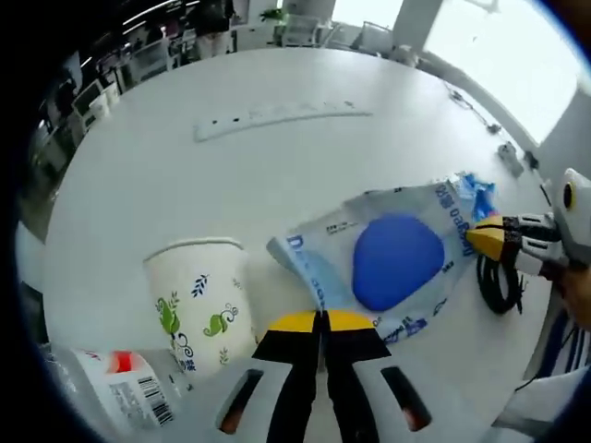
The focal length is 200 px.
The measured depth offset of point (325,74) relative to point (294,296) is 231 millimetres.
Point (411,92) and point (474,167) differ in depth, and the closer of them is point (474,167).
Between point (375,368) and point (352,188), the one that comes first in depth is point (375,368).
